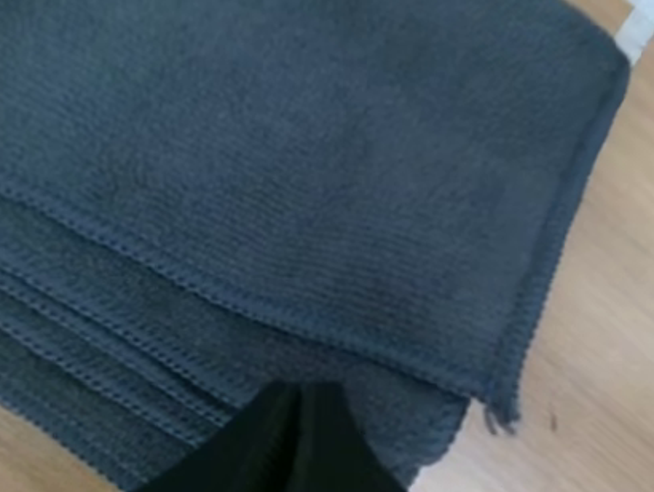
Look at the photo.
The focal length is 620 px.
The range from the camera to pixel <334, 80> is 180 mm.
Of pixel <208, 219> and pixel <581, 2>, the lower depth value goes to pixel <208, 219>.
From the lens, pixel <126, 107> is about 163 mm away.
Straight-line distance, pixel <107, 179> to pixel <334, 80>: 68 mm.
